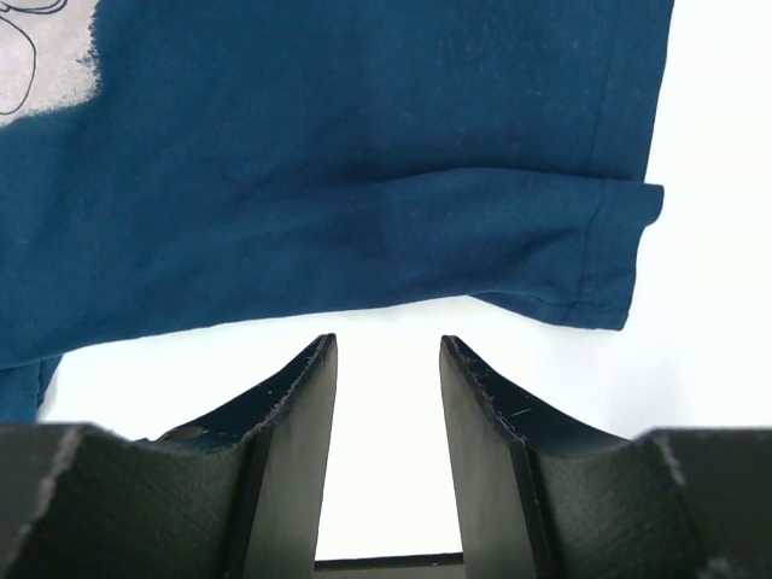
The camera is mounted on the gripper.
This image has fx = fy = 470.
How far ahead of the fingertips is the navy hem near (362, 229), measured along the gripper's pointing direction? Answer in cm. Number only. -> 9.5
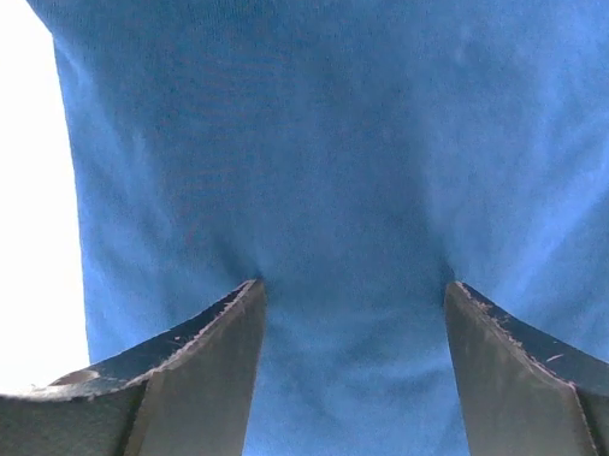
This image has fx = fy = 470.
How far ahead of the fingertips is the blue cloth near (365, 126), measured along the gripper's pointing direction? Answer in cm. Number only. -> 2.3
